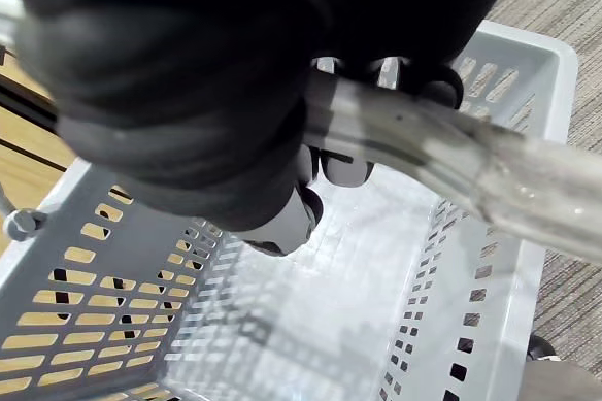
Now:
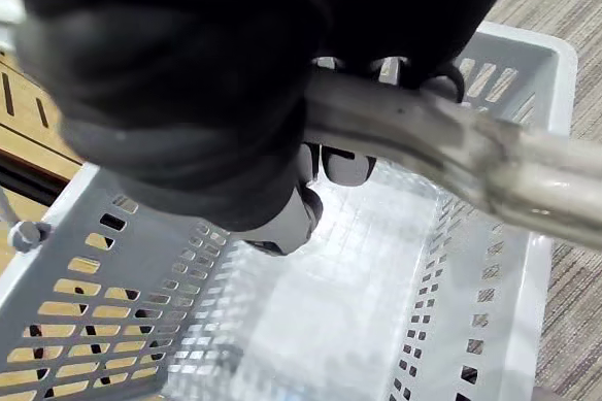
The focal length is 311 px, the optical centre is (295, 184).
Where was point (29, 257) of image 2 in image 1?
moved
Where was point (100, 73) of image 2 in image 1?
on the gripper
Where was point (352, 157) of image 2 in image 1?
on the gripper
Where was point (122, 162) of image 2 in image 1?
on the gripper
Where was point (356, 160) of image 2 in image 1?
on the gripper
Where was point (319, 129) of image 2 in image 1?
on the gripper
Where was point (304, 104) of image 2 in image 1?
on the gripper
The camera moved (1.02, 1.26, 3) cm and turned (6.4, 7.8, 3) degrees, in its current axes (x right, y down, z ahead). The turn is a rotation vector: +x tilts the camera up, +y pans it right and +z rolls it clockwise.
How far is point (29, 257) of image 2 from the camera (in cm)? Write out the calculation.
Match in image 1: it moved, so can't triangulate
Depth ≈ 17.9 cm
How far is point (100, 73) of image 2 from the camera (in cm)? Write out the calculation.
Match in image 1: it moves with the camera, so can't triangulate
Depth ≈ 4.2 cm
